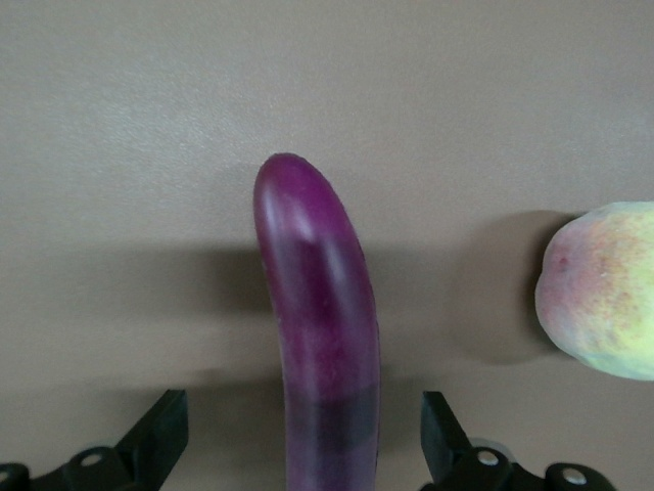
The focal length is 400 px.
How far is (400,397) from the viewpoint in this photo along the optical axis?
195 mm

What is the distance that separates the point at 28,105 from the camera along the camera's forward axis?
0.150m

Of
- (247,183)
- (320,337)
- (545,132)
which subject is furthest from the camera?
(545,132)

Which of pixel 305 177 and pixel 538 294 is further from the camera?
pixel 538 294

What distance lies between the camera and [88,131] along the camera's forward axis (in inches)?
6.09

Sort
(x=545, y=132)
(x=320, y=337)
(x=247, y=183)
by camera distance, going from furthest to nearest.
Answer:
(x=545, y=132) → (x=247, y=183) → (x=320, y=337)

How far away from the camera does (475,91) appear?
0.183 metres

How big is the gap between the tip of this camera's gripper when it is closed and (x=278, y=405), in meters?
0.026

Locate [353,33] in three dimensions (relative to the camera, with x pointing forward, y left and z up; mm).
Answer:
(170, -10, 93)

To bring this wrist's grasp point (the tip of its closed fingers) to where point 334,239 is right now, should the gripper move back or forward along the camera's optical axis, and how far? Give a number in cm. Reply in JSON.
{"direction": "back", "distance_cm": 1.9}

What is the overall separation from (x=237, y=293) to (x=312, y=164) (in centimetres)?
6.5

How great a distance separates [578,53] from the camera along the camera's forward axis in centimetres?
19.1

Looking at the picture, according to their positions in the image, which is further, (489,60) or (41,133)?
(489,60)

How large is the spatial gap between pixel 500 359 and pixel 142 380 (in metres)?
0.172

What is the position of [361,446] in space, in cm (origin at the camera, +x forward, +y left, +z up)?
(15.6, -1.2, -7.8)

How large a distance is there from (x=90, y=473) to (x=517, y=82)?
0.722 feet

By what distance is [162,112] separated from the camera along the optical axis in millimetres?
159

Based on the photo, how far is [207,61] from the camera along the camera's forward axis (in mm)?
160

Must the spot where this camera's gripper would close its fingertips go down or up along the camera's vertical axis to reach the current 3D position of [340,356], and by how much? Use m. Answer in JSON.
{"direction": "up", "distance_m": 0.022}

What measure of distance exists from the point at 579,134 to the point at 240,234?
0.174 m

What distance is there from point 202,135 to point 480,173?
128 mm

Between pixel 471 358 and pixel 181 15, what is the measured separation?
0.664 feet

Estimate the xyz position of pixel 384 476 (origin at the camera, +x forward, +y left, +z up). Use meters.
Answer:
(0.198, -0.027, -0.114)

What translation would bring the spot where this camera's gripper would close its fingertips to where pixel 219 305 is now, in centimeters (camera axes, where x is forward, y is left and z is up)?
(0.8, 3.8, 3.8)

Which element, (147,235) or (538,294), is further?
(538,294)

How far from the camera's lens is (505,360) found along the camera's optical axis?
204 millimetres

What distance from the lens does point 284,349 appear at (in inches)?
6.11
